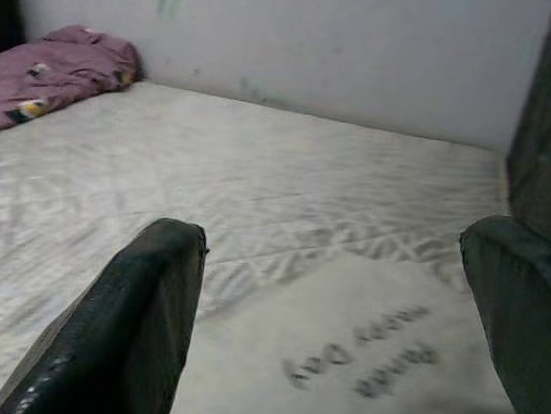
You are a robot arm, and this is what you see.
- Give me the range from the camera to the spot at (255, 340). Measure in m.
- 0.396 metres.
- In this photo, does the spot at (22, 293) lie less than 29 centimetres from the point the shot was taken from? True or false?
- False.
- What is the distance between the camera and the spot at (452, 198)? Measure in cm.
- 93.5 centimetres.
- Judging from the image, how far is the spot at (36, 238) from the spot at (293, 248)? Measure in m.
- 0.441 metres.
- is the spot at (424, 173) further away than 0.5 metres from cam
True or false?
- True.
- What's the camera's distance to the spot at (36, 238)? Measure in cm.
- 78.5 centimetres.
